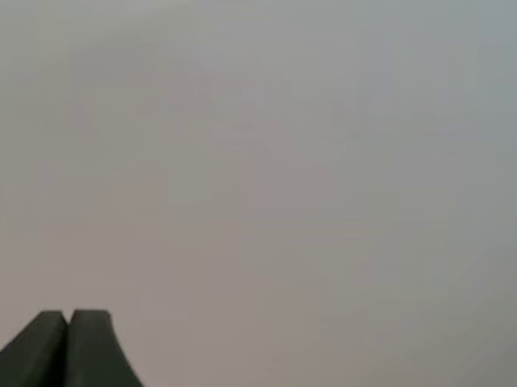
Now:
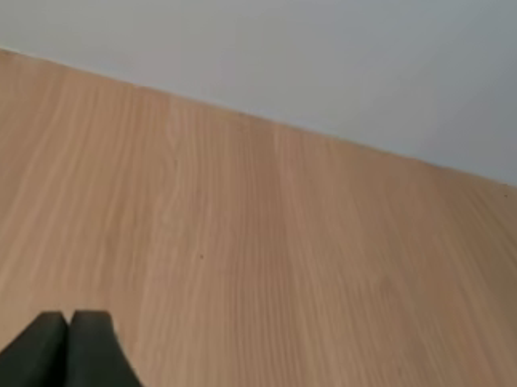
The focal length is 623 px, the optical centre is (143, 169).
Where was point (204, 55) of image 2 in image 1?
[157, 359]
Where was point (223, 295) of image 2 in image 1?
out of view
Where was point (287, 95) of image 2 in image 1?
out of view
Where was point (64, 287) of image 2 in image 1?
out of view
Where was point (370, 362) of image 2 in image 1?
out of view
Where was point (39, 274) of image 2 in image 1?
out of view
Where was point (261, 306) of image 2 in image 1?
out of view
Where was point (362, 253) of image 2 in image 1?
out of view
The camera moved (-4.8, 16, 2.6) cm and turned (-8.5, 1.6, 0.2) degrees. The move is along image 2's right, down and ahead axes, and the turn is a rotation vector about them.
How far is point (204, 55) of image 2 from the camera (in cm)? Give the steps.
In image 1: (157, 359)
Lens distortion: small
Corrected for the turn = (157, 359) rotated by (8.5, -1.6, -0.2) degrees = (140, 262)
Parallax in y = 262 - 55 = 207 px
Pixels from centre = 262 - 169 = 93 px
Depth = (focal length * move down - pixels from centre * move ahead) / parallax = (623 * 16 - 93 * 2.6) / 207 = (9968 - 241.8) / 207 = 9726.2 / 207 = 47.0 cm
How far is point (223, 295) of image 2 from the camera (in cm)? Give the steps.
In image 1: out of view, so can't triangulate
Depth: about 31.7 cm
